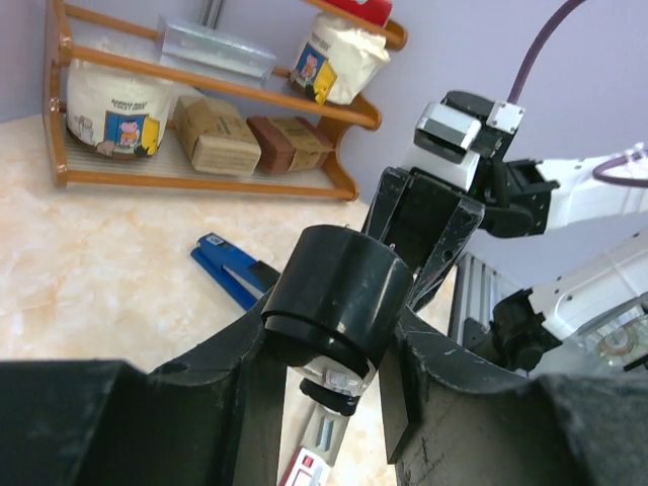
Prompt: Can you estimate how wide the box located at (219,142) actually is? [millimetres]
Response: 124 millimetres

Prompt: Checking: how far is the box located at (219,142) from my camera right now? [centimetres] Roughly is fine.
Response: 60 centimetres

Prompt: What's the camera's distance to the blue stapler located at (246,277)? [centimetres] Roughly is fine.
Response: 48 centimetres

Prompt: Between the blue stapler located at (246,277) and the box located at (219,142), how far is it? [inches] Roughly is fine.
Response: 9 inches

